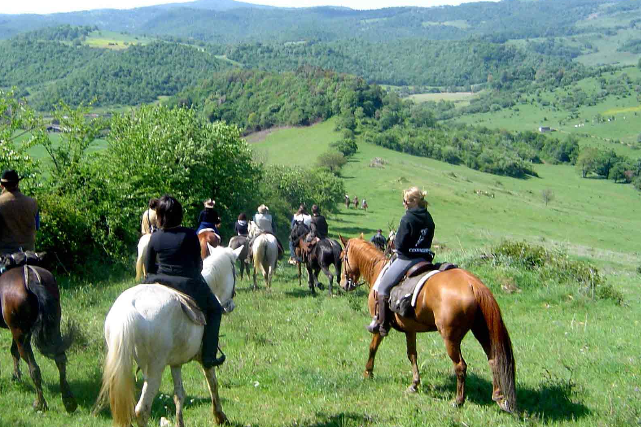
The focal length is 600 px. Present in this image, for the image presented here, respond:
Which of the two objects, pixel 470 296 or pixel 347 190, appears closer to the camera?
pixel 470 296

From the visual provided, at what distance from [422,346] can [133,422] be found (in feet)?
19.7

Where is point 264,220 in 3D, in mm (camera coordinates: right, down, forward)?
(-1748, 222, 18653)

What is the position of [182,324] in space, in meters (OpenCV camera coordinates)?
(-1.45, 1.18, 6.32)

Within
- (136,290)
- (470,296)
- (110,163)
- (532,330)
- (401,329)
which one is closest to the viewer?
(136,290)

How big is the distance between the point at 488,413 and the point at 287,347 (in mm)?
4299

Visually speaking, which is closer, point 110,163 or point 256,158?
point 110,163

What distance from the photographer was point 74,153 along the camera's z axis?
19.2m

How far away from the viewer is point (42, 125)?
1786 cm

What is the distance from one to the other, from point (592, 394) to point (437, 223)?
52.8 metres

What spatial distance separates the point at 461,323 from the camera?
723cm

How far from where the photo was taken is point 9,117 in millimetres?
17244

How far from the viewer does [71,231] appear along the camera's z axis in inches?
660

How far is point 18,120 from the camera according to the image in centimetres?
1686

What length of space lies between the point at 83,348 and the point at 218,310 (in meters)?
4.00

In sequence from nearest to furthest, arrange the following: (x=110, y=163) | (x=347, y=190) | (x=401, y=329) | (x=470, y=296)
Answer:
(x=470, y=296) < (x=401, y=329) < (x=110, y=163) < (x=347, y=190)

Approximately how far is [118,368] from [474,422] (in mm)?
3939

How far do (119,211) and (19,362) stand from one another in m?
11.1

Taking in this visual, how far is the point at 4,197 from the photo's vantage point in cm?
774

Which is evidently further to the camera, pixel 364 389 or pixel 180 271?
pixel 364 389

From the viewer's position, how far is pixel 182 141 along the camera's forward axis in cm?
2788

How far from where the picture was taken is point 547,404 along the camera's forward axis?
747 centimetres

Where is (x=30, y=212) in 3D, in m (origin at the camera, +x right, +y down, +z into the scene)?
(-3.94, -0.01, 8.04)
